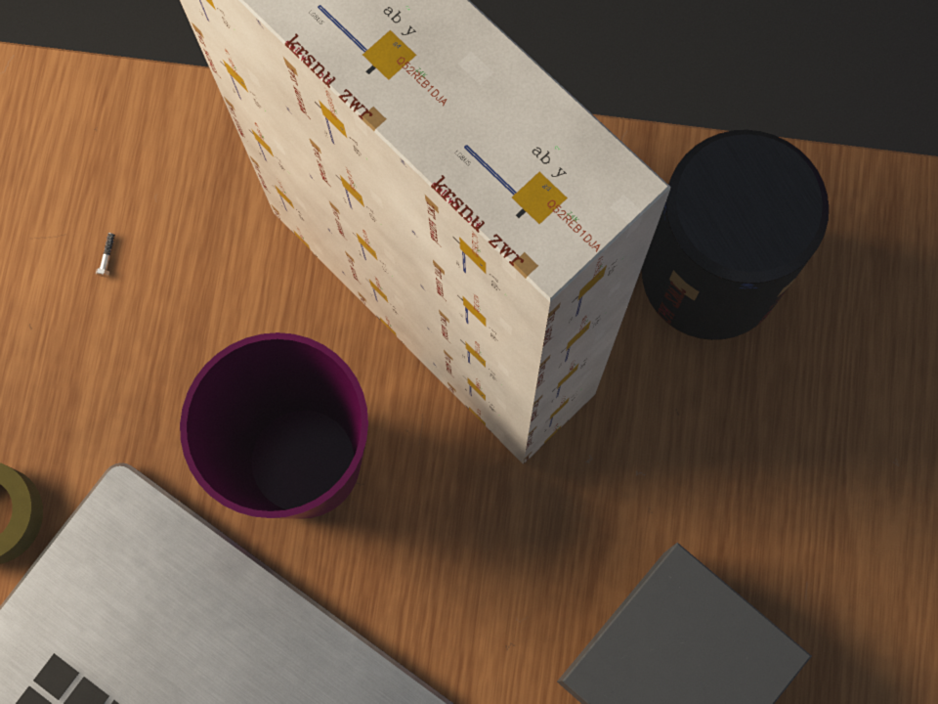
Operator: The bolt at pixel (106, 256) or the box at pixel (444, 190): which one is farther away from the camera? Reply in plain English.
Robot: Farther: the bolt
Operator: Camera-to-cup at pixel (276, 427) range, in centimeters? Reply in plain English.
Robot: Maybe 70.2 centimeters.
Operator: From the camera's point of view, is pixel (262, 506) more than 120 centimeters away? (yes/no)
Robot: no
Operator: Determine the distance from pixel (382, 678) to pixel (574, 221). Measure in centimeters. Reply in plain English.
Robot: Estimated: 32.6 centimeters.
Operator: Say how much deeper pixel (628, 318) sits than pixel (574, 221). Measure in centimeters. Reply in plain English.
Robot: Roughly 30.3 centimeters.
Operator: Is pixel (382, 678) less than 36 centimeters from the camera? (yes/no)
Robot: no
